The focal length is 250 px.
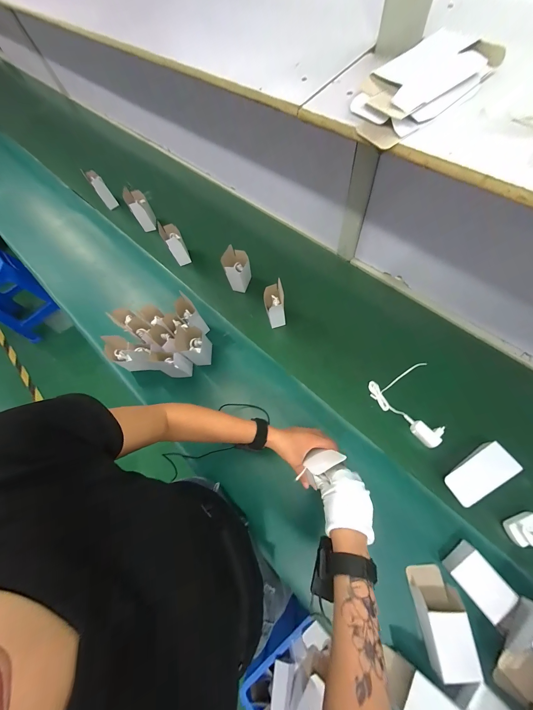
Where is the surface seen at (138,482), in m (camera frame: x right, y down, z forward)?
(-0.137, 0.136, 0.271)

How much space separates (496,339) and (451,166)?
21.22 inches

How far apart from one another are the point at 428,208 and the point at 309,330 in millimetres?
408

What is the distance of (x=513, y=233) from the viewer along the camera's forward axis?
56.4cm

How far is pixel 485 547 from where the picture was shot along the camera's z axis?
0.503 metres

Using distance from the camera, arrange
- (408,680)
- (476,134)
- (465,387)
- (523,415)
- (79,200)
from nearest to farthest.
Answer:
(476,134), (408,680), (523,415), (465,387), (79,200)

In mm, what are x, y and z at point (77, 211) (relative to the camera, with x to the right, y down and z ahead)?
(-897, -682, 1202)

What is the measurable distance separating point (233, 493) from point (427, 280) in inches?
32.31

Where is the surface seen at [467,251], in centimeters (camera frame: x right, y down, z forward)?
(50.4, -26.1, 63.8)

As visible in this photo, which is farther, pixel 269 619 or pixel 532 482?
pixel 532 482

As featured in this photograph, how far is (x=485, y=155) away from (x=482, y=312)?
0.525 m

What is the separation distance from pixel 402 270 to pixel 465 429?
469 mm

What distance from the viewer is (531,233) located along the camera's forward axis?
54.7 centimetres

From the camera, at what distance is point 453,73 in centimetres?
33.8

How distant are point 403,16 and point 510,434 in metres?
0.804

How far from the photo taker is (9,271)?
1.534 metres

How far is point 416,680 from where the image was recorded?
1.355 feet

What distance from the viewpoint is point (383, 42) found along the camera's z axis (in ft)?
1.321

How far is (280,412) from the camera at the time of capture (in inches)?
25.41

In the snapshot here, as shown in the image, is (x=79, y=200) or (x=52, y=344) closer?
(x=79, y=200)

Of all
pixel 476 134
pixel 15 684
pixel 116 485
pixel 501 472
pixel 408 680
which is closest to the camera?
pixel 15 684

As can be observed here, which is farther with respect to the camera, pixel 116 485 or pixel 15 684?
pixel 116 485

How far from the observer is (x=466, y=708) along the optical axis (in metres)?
0.399
